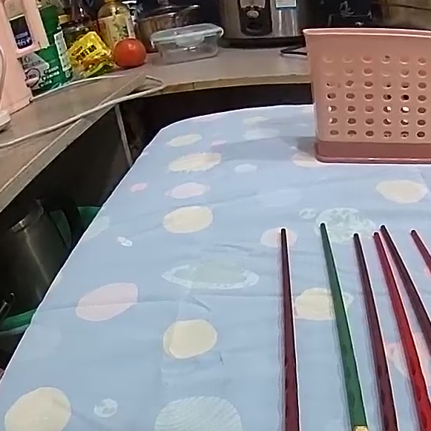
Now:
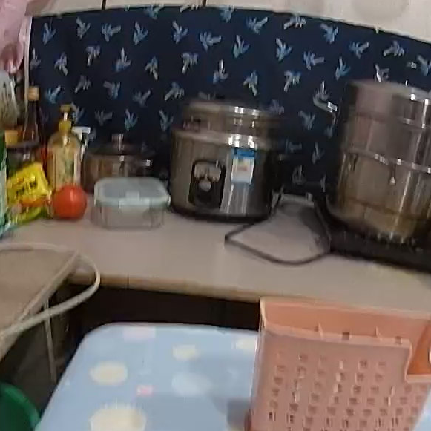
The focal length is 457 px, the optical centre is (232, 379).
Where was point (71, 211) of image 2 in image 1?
[132, 59]
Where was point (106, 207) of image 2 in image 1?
[163, 45]
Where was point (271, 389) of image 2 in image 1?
[326, 99]
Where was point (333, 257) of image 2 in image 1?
hidden
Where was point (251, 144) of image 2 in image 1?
out of view
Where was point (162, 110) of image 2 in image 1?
out of view
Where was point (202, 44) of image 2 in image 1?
out of view
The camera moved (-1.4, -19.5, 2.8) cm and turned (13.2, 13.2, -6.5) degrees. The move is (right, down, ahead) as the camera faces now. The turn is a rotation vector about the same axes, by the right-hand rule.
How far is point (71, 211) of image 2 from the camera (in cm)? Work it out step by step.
Match in image 1: (132, 59)
Lens distortion: too large to triangulate
Depth ≈ 86.9 cm
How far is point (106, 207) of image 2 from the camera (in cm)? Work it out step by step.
Match in image 1: (163, 45)
Lens distortion: too large to triangulate
Depth ≈ 82.4 cm
